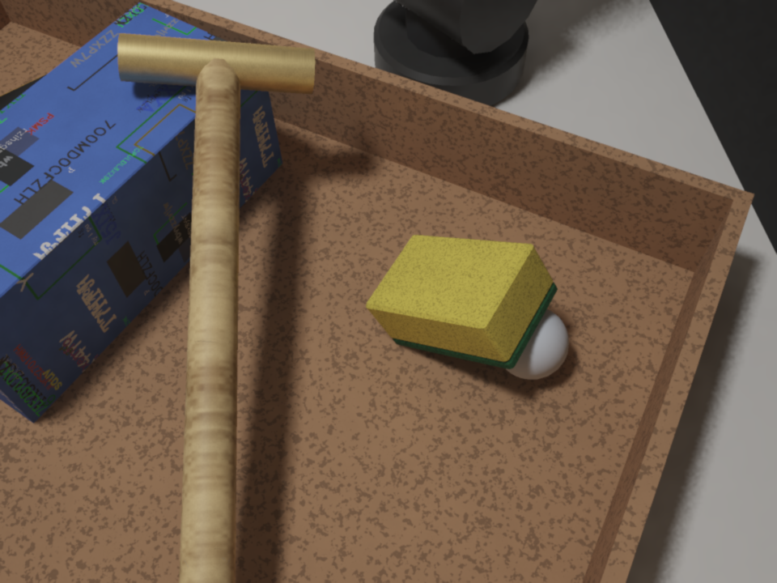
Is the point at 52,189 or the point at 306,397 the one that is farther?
the point at 306,397

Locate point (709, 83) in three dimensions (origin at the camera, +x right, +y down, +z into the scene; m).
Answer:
(0.237, -0.153, 0.569)

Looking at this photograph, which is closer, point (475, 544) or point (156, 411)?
point (475, 544)

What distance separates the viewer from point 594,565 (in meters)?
0.37

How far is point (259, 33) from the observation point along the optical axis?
0.53m

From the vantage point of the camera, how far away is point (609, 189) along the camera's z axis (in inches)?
18.71

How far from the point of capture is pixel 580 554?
1.316 feet

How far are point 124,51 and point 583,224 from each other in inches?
11.90

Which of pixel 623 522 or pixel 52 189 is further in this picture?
pixel 52 189

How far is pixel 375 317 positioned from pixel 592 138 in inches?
9.16

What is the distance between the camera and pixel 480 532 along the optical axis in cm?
40.8

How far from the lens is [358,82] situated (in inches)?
20.00

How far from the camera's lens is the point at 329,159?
1.828 ft

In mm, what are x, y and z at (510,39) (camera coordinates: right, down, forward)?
(91, -189, 578)

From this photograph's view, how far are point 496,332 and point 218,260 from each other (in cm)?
14.8

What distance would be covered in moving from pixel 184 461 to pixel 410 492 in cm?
12.6

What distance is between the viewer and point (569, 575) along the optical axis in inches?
15.57
